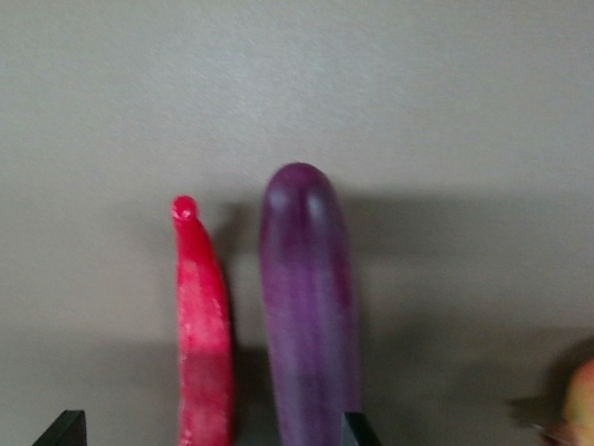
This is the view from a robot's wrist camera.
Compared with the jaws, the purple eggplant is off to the right.
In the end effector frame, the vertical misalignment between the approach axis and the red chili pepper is 0.1 in up.
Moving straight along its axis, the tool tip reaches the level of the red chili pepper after 2.1 in.
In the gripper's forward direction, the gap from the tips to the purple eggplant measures 0.9 in.
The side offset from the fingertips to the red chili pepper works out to 0.4 in to the left.
